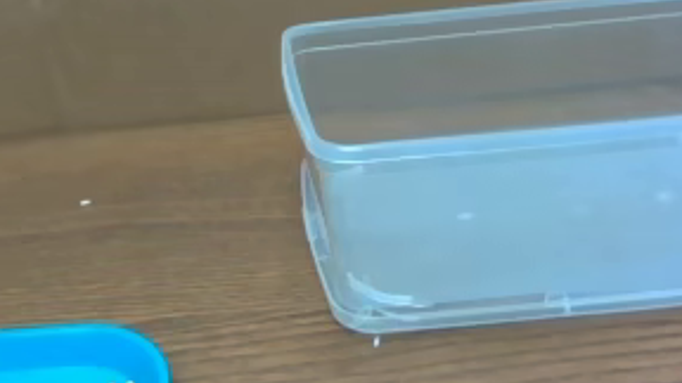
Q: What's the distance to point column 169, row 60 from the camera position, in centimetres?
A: 59.3 cm
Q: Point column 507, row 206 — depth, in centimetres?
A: 36.4 cm
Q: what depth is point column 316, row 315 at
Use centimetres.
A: 40.6 cm
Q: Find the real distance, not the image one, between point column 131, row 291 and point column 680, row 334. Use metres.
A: 0.279 m
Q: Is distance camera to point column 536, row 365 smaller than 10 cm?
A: Nope
